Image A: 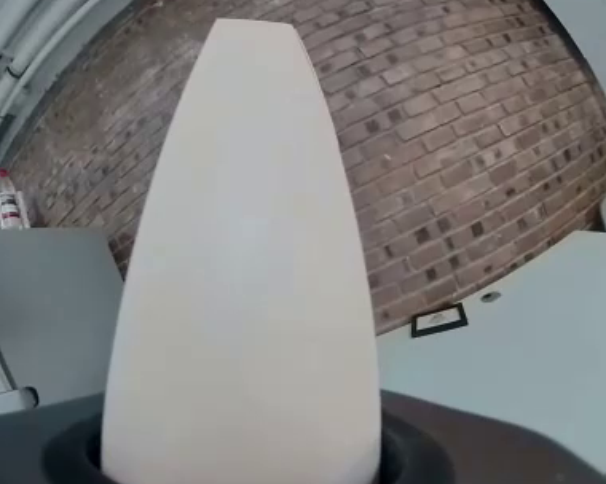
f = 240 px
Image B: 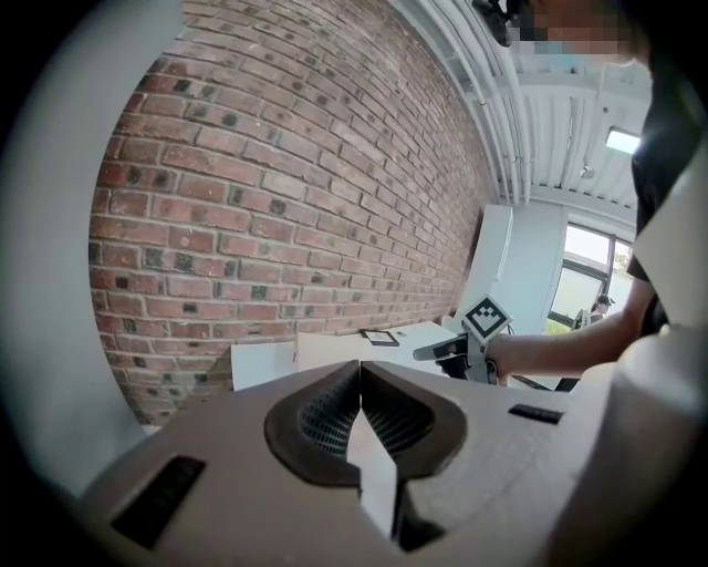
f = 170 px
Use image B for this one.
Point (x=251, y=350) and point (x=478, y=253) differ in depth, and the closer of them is point (x=251, y=350).
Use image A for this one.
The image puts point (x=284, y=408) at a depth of 6 cm.
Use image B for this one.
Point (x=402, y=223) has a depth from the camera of 70 cm.
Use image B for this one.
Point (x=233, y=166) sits 29 cm from the camera.
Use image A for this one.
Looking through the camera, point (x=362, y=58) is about 70 cm away.
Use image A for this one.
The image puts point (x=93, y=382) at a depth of 43 cm.
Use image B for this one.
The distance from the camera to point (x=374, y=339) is 68 cm.
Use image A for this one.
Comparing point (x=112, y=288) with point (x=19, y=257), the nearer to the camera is point (x=19, y=257).
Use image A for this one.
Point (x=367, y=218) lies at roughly 73 cm from the camera.
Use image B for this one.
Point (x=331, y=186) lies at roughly 46 cm from the camera.
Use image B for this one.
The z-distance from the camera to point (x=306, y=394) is 7 cm.
